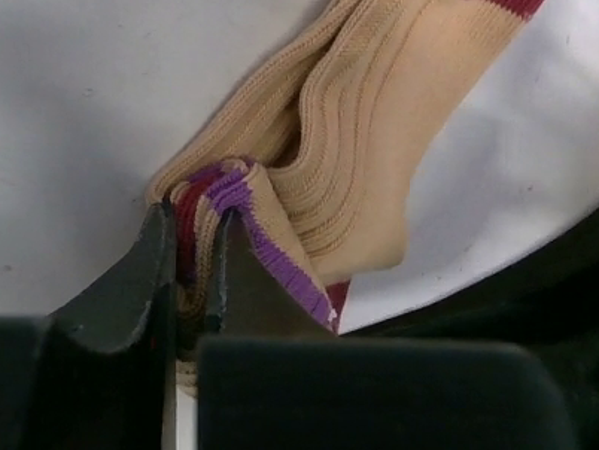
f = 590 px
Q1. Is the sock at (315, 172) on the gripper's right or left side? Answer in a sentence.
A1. The sock at (315, 172) is positioned to the gripper's right.

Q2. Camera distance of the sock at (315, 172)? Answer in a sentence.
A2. The sock at (315, 172) appears at a camera distance of 174 mm.

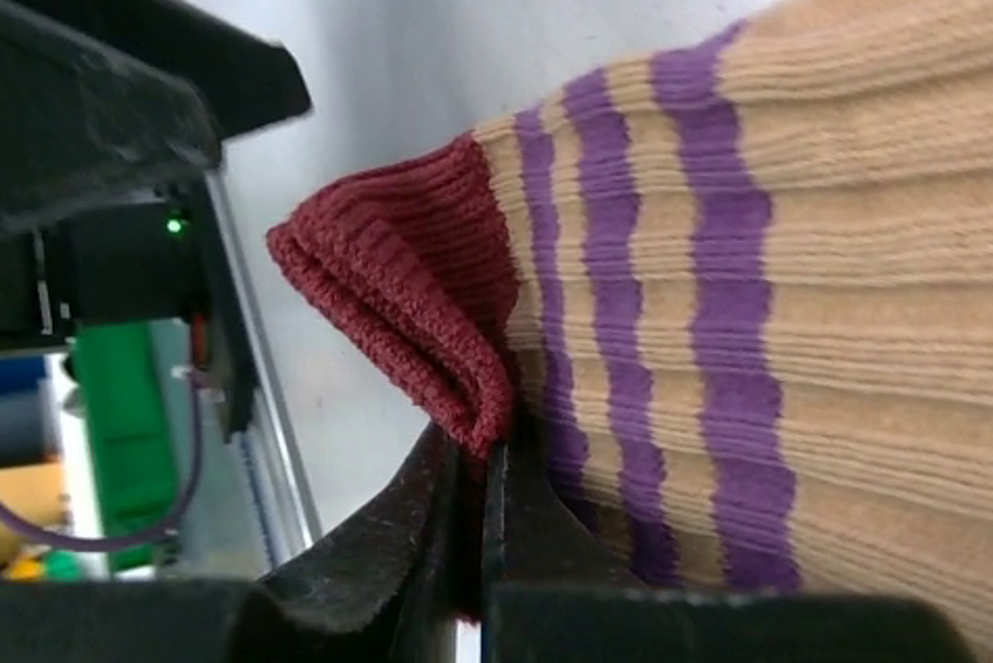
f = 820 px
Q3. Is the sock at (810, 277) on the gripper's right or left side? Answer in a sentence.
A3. The sock at (810, 277) is positioned to the gripper's right.

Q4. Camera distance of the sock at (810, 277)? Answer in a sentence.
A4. The sock at (810, 277) appears at a camera distance of 82 mm.

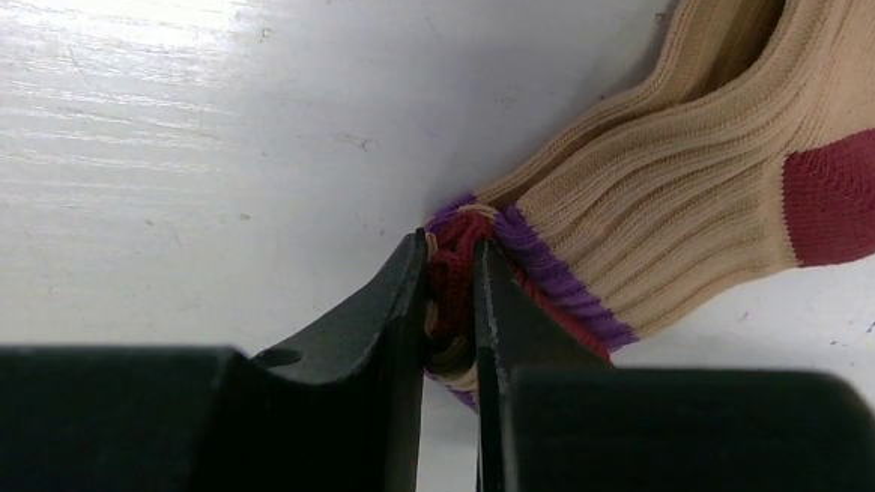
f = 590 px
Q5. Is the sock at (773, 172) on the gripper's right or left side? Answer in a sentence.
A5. The sock at (773, 172) is positioned to the gripper's right.

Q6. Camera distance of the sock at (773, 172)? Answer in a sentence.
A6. The sock at (773, 172) appears at a camera distance of 155 mm.

